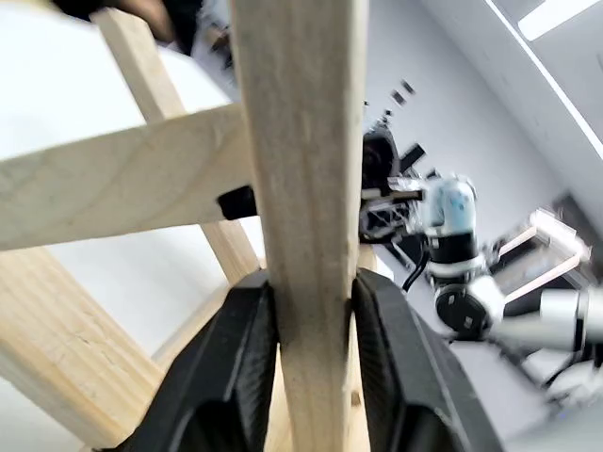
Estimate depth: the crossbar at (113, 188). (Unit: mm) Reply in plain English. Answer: The camera sees the crossbar at (113, 188) at a depth of 109 millimetres.
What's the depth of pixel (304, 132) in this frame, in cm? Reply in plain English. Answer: Pixel (304, 132) has a depth from the camera of 6.1 centimetres.
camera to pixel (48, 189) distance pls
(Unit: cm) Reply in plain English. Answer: Pixel (48, 189) lies at roughly 11.1 centimetres from the camera.
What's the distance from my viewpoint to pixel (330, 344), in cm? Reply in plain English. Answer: Relative to the camera, pixel (330, 344) sits at a depth of 8.5 centimetres.
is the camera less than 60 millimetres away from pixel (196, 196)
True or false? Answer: false
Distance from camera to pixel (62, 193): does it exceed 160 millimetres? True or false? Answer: false
